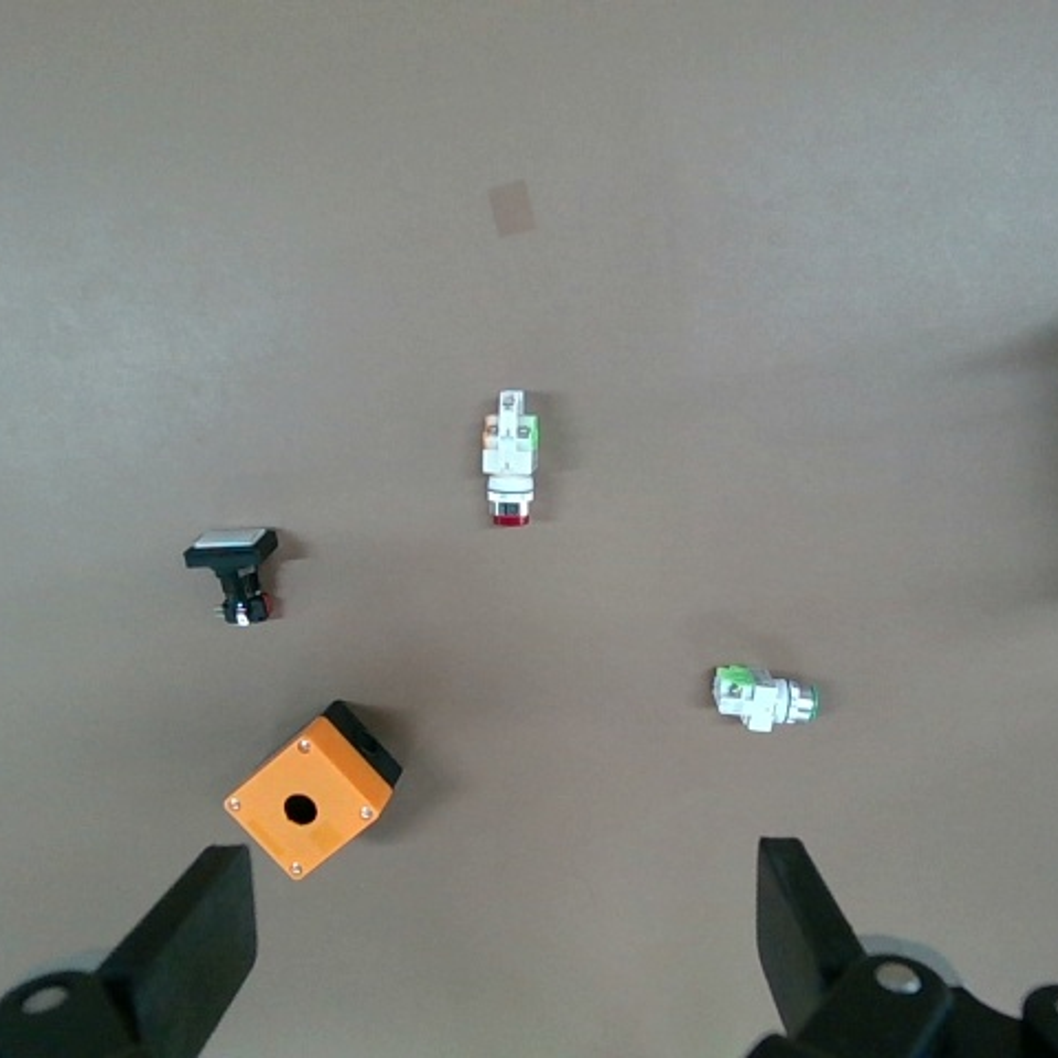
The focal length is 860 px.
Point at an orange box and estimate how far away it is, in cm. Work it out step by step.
Position in the image: (311, 790)
Edge pixels: (280, 751), (356, 836)
Apparent span = sqrt((356 - 280)**2 + (836 - 751)**2) = 114 px
True span ~ 7.3 cm
Distance from the camera = focal length * true span / apparent span = 860 * 7.3 / 114 = 55.1 cm
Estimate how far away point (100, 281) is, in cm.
54.7
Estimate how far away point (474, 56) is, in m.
0.507
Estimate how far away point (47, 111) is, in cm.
52.8
